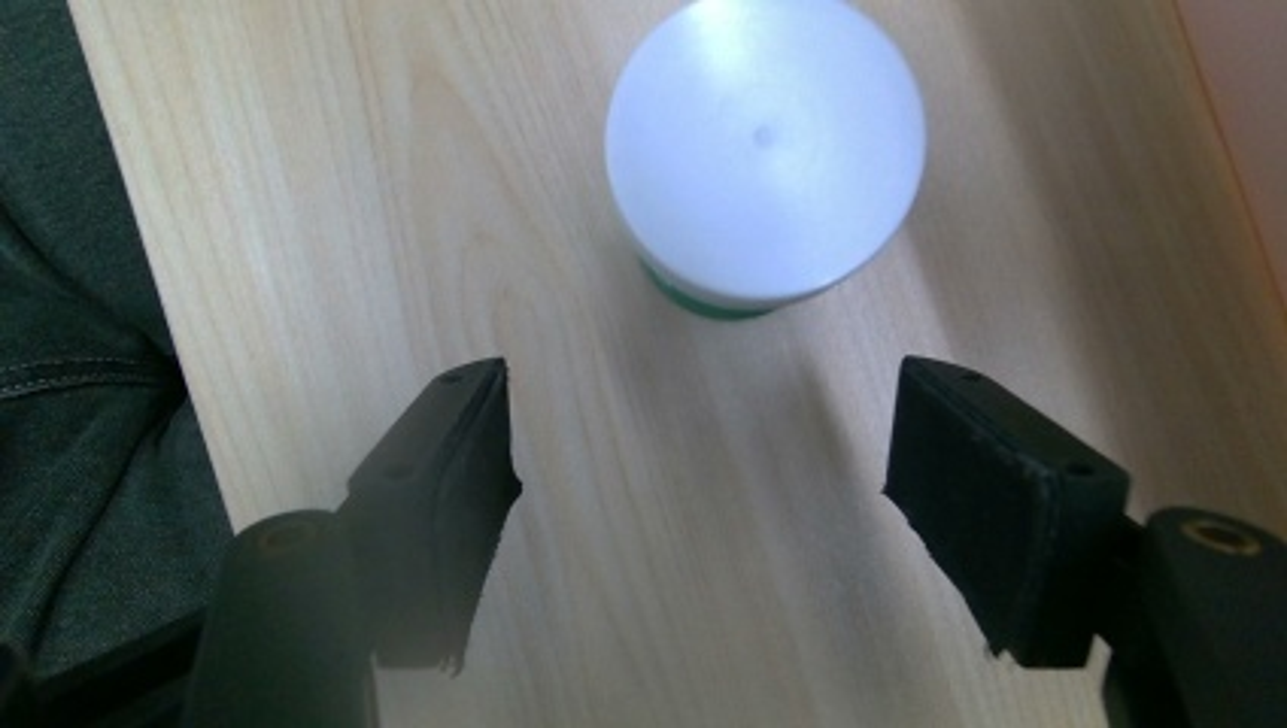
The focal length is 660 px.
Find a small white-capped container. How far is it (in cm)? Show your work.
Location: (766, 134)
Edge pixels: (608, 159), (924, 159)
Size in the image = 924 − 608 = 316 px
True size ≈ 3.9 cm
Distance from the camera = focal length × true size ÷ size in the image = 660 × 3.9 ÷ 316 = 8.1 cm
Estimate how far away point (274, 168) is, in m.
0.143
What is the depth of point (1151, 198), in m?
0.130
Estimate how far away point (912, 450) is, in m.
0.093
